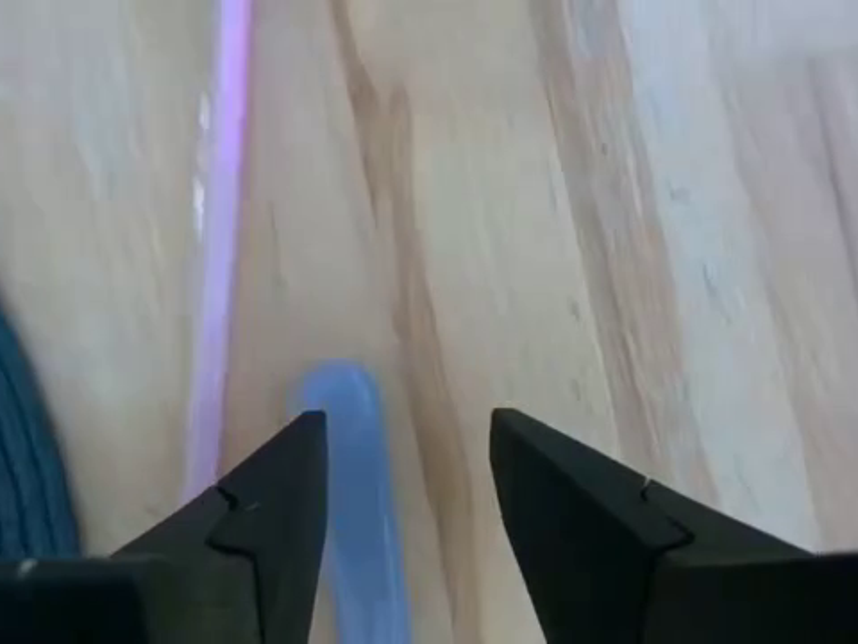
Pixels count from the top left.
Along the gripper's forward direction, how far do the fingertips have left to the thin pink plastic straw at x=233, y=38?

4.2cm

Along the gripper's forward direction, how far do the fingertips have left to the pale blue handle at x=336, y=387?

1.5cm

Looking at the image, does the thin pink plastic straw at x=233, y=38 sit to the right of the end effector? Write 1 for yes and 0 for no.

0

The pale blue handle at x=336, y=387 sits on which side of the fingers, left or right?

Left

